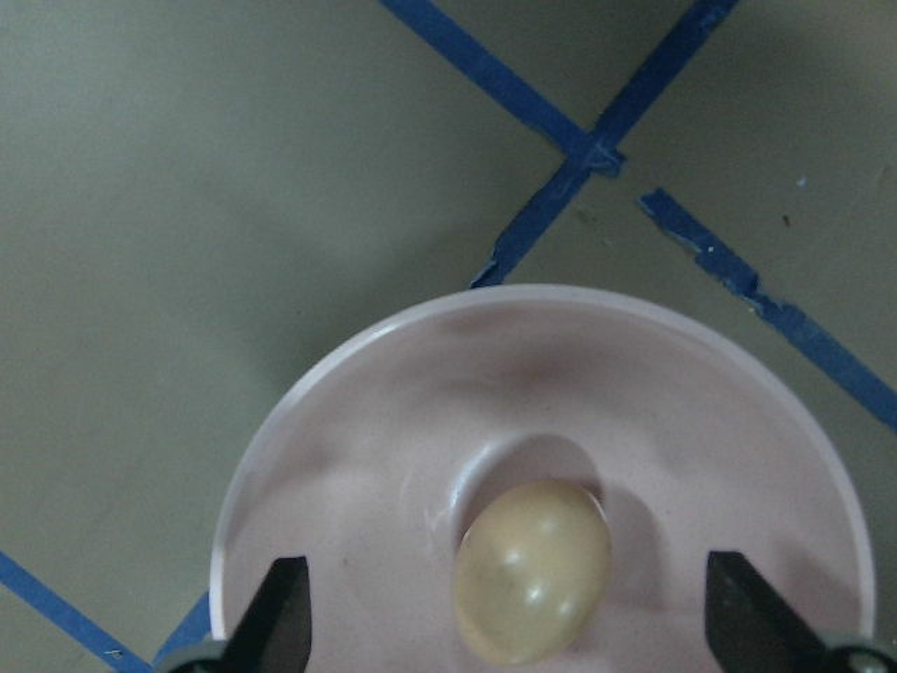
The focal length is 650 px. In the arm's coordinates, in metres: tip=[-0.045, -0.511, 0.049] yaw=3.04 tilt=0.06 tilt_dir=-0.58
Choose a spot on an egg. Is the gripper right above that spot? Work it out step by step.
Egg: pixel (534, 554)
Spot straight below the gripper: (501, 538)
Error right in the picture: about 0.008 m
Error up in the picture: about -0.004 m
Picture right, in the arm's axes = (cos(yaw), sin(yaw)) = (cos(3.04), sin(3.04)) = (-0.995, 0.101)
Picture up, in the arm's axes = (-sin(yaw), cos(yaw)) = (-0.101, -0.995)
Move = error right * picture right + error up * picture up = 0.008 * (-0.995, 0.101) + (-0.004) * (-0.101, -0.995) = (-0.008, 0.005) m
New position = tip + move = (-0.045, -0.511) + (-0.008, 0.005) = (-0.053, -0.506) m
Length of the move = sqrt((-0.008)^2 + 0.005^2) = 0.009 m
Lined up (within 0.02 m)? 0.009 < 0.02, so yes
